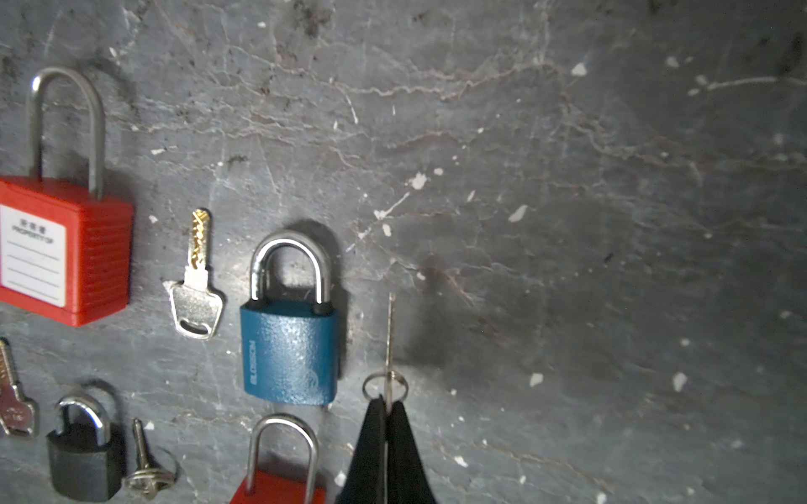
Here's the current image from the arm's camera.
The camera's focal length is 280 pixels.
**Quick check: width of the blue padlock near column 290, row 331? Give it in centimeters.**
Around 3.7 cm across.

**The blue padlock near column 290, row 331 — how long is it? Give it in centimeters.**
6.3 cm end to end.

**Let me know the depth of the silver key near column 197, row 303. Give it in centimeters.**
It's roughly 12.2 cm from the lens.

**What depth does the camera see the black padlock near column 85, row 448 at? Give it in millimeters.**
The depth is 132 mm.

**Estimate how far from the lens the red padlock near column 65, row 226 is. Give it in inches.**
The camera is 4.0 in from the red padlock near column 65, row 226.

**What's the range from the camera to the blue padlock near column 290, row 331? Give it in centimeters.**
10.5 cm.

